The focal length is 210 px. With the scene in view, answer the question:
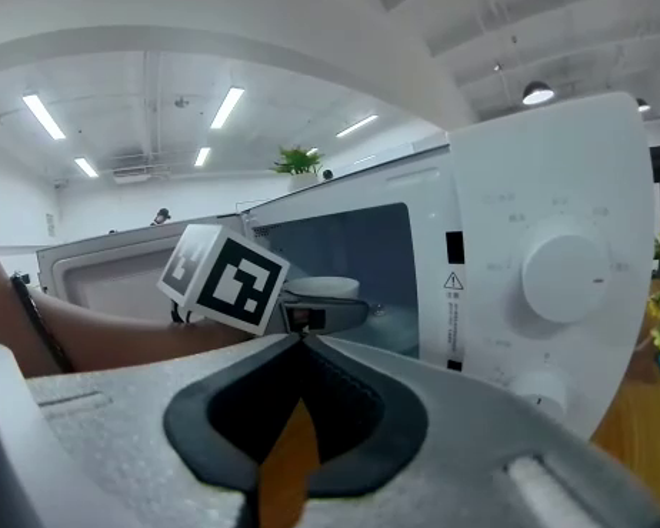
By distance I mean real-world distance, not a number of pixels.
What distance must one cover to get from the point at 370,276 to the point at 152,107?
4.170 metres

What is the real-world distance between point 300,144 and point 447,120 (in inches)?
123.09

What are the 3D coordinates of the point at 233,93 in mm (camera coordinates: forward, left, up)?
(2057, 1200, 2147)

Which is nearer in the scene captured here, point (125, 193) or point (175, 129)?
point (175, 129)

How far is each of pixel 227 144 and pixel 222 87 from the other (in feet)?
5.463

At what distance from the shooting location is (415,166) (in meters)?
0.137

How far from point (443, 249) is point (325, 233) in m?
0.371

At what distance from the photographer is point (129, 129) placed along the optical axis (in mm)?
2417

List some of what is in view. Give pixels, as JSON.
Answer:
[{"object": "bowl", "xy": [322, 290]}]

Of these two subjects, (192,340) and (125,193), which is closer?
(192,340)

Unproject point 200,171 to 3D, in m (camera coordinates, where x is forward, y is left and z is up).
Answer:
(4.363, 3.122, 2.179)

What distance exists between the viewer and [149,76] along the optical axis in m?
1.626

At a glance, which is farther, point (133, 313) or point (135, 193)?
point (135, 193)

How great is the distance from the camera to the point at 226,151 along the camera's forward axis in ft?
13.657

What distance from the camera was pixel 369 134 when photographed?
428.0 cm

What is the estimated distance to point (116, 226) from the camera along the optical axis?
3429mm

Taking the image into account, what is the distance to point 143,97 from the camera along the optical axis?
76.14 inches

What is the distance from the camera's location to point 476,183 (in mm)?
91
